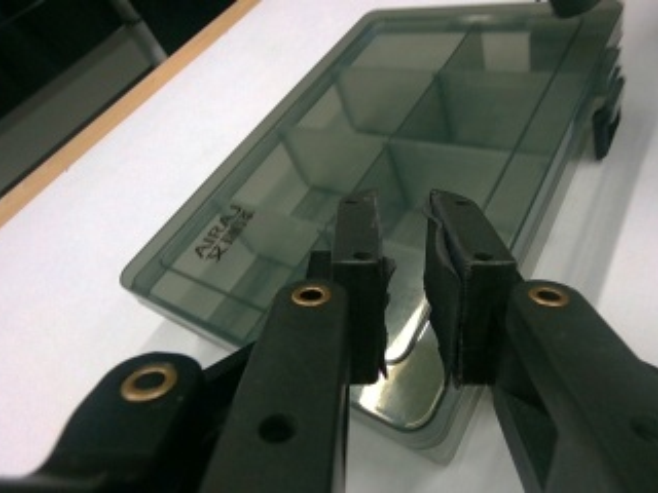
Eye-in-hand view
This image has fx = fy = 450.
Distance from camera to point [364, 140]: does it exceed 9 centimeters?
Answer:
Yes.
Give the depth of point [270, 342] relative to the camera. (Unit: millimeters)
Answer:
68 millimeters.
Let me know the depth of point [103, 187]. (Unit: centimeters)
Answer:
33.3 centimeters.
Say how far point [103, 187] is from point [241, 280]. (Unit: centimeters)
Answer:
22.6 centimeters.
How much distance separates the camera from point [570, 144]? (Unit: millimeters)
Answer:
156 millimeters.
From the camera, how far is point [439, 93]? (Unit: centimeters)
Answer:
20.1 centimeters.
